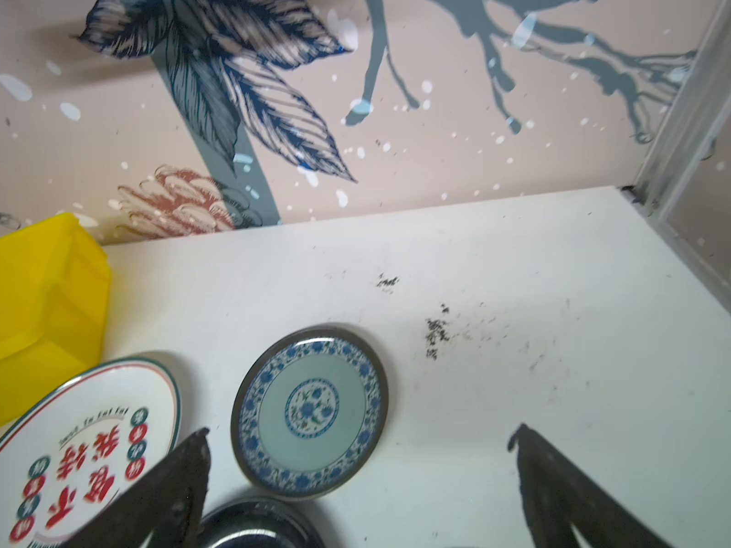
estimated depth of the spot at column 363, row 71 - 38 centimeters
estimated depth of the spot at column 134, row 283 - 47 centimeters
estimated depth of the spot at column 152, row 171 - 48 centimeters
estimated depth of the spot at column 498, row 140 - 43 centimeters
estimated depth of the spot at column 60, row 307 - 34 centimeters
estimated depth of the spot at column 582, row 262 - 37 centimeters
